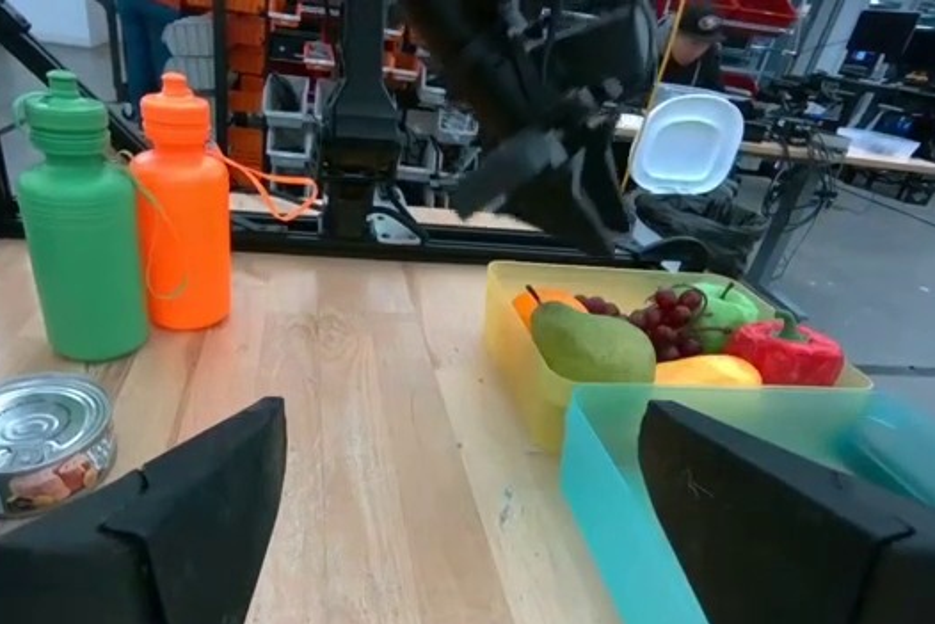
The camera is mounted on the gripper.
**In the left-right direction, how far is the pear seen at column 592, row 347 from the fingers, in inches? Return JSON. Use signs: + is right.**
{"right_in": 4}

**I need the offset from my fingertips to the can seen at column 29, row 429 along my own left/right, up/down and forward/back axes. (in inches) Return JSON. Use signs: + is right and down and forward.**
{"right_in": -9, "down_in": 4, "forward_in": 7}

